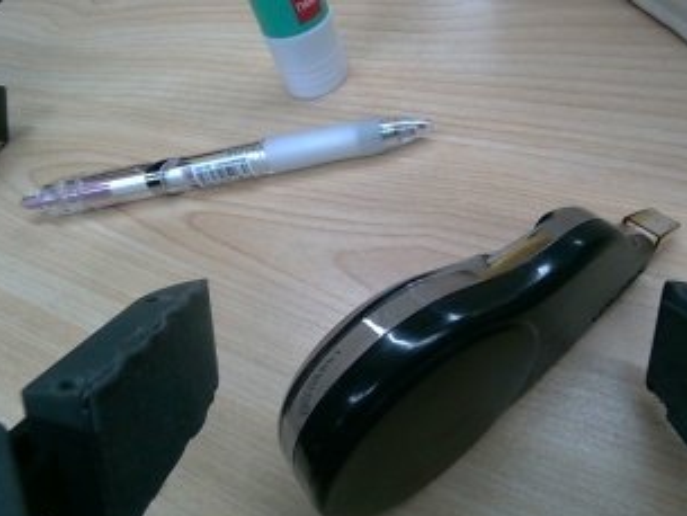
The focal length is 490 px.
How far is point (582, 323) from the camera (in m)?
0.105
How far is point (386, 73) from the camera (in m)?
0.184
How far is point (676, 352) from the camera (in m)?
0.079
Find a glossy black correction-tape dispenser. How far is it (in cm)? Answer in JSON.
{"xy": [456, 361], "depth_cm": 7.6}
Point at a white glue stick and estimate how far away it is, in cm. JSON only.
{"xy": [300, 41], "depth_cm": 16.6}
